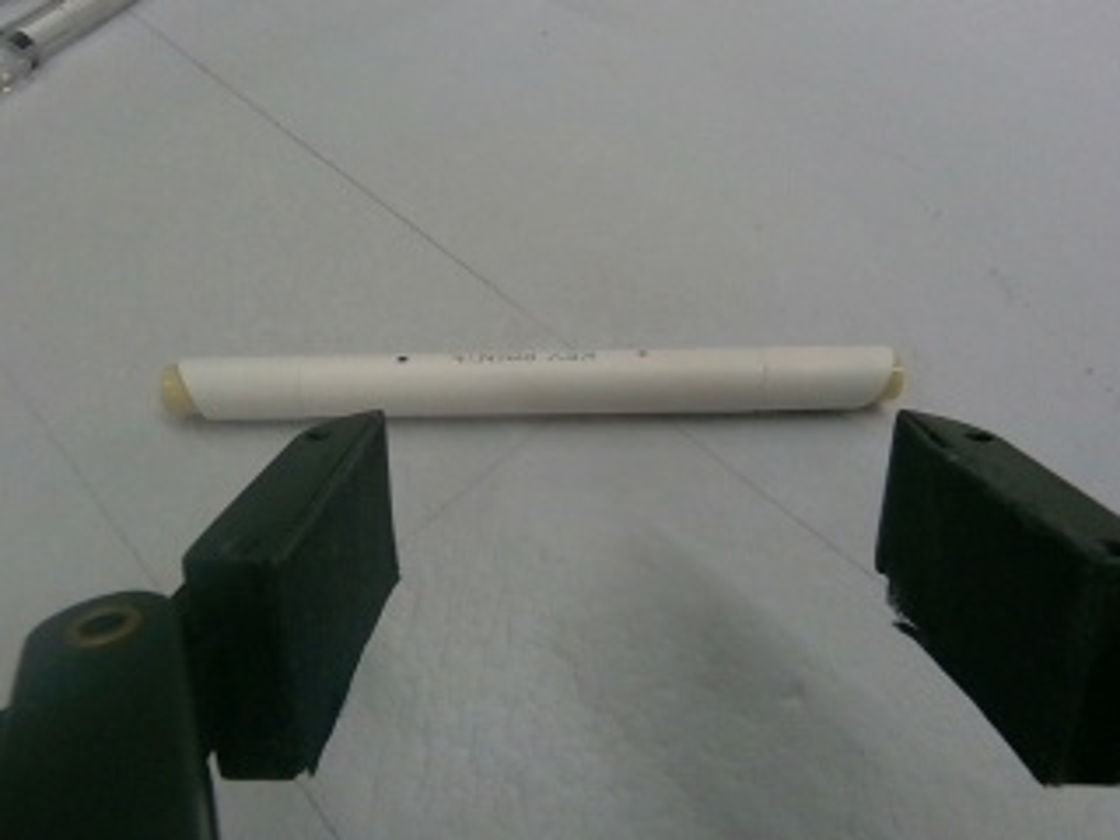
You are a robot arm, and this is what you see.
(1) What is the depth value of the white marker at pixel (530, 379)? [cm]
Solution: That's 15.1 centimetres.
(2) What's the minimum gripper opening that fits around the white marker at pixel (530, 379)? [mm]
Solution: It's about 12 millimetres across.
